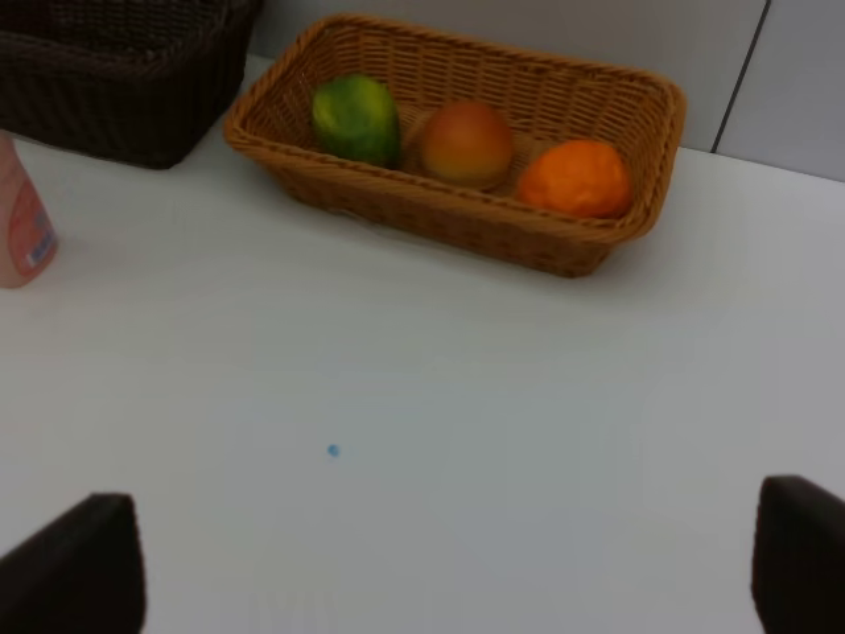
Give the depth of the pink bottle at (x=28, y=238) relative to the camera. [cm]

About 48.9 cm.

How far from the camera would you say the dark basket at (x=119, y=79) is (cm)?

It's 50.7 cm away.

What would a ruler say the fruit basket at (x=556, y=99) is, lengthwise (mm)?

It measures roughly 280 mm.

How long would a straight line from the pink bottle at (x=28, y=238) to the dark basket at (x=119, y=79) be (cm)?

11.3 cm or so.

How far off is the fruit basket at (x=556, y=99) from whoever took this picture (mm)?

591 mm, roughly.

